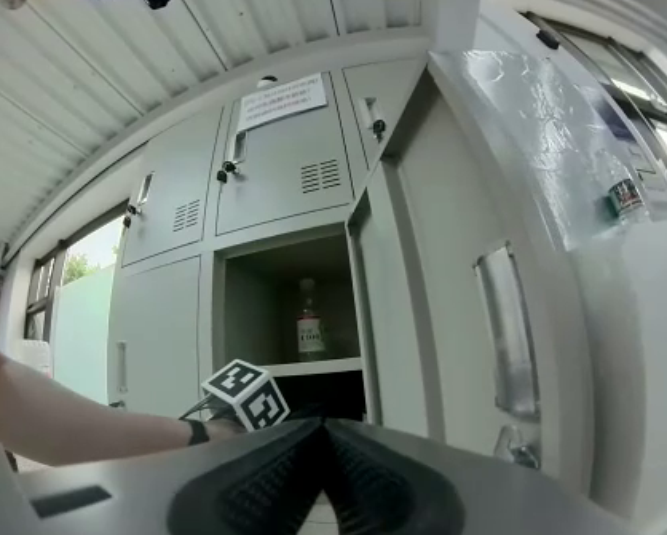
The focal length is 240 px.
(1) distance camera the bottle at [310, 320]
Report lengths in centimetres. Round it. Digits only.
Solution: 54
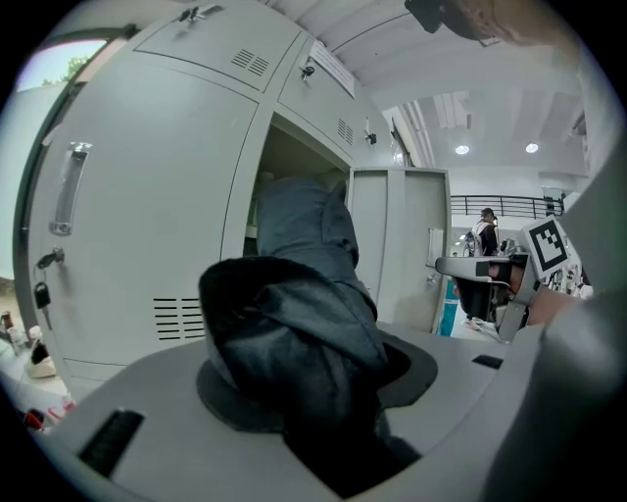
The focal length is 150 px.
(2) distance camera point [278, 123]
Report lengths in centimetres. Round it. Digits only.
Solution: 22
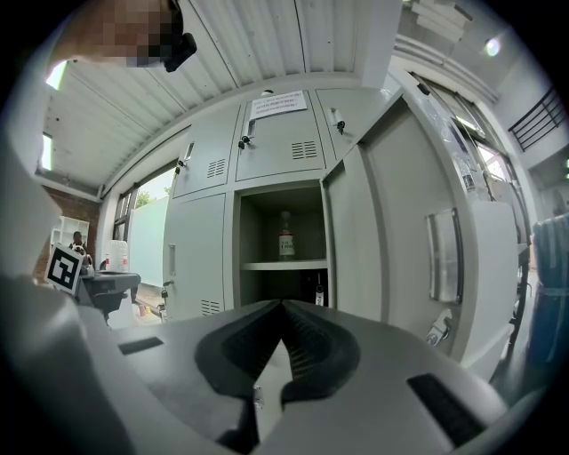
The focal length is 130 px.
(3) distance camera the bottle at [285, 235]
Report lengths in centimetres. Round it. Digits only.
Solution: 52
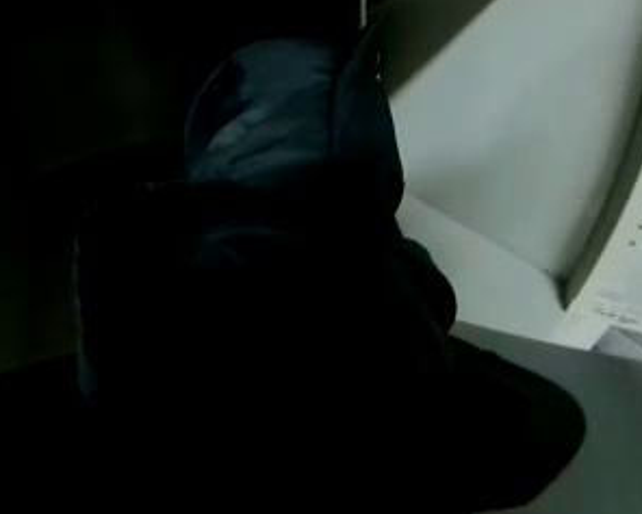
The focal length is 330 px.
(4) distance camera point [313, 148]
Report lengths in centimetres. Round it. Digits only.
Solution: 12
